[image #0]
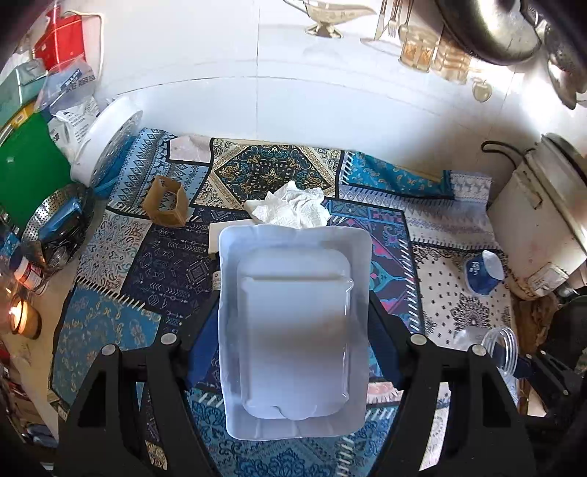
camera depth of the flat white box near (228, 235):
4.1 in.
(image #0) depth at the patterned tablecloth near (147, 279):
10.4 in.
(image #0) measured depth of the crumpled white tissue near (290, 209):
12.3 in.
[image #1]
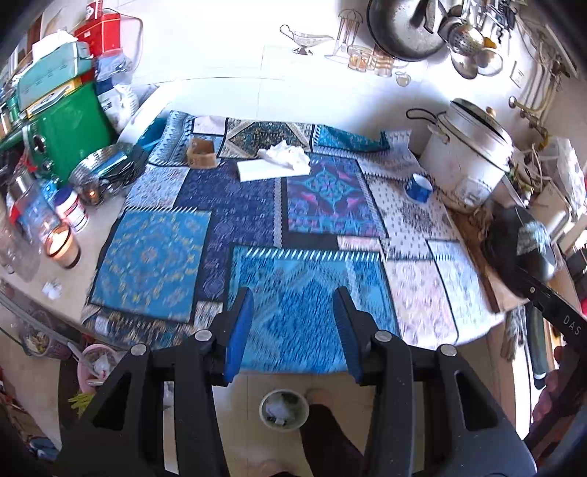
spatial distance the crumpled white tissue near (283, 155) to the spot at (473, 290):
20.1 in.
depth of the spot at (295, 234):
15.5 in.
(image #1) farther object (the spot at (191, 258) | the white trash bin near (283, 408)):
The white trash bin near (283, 408).
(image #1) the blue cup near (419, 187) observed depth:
19.1 in.
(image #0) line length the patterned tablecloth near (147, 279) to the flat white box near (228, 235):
9.6 in.
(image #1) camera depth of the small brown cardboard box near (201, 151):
19.1 in.
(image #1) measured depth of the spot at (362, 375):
2.6 in.
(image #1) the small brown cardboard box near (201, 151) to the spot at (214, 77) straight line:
7.8 in.
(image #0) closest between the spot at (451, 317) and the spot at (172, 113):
The spot at (451, 317).
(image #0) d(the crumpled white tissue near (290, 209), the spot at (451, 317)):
11.5 in.
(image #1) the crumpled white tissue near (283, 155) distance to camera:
19.2 in.
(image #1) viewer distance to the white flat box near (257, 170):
18.4 in.
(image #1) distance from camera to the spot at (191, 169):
18.5 in.
